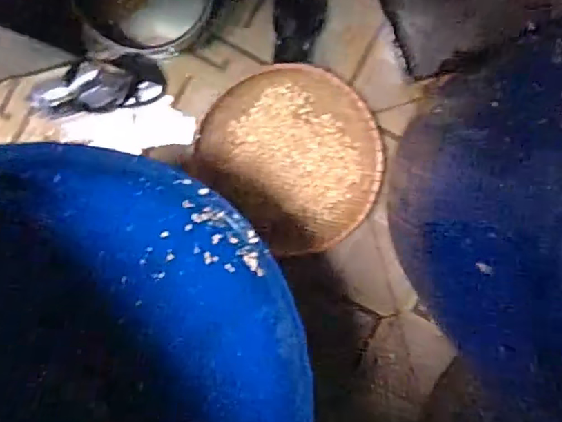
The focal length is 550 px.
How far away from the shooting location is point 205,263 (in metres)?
0.877

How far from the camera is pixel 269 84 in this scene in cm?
104.2

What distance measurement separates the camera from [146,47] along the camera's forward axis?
1060 millimetres

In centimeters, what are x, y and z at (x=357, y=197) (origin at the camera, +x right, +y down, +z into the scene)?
(14.9, -2.8, 107.7)

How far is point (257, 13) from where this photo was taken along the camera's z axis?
105.1 centimetres

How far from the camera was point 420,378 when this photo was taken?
1.101m

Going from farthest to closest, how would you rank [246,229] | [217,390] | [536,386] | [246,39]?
[246,39], [217,390], [246,229], [536,386]

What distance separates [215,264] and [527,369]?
1.506ft

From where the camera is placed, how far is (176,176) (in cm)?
81.3

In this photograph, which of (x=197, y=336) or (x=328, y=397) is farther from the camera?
(x=328, y=397)

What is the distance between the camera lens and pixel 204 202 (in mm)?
814

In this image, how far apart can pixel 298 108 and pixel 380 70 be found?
0.177m

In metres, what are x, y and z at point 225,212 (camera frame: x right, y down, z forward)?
(-0.080, 0.000, 0.803)

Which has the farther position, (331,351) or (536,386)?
(331,351)

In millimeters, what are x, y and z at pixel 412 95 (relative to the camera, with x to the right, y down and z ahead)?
(253, -223, 1040)

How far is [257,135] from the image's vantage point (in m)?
1.071

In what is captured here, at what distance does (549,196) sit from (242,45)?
0.672 meters

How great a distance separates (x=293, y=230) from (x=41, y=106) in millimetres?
543

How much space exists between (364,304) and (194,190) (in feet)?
1.626

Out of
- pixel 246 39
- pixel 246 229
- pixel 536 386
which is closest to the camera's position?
pixel 536 386

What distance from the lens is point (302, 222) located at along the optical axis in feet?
3.623

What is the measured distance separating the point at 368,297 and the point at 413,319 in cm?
9.8

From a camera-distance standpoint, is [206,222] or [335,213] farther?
[335,213]
